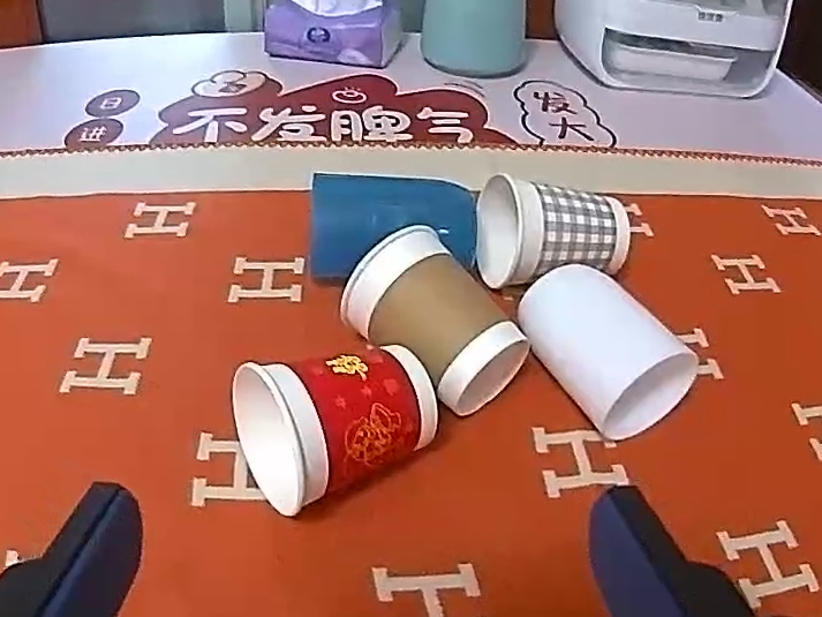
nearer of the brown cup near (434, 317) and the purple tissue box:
brown cup
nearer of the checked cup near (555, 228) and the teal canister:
checked cup
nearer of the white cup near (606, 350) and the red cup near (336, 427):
red cup
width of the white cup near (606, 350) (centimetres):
6.6
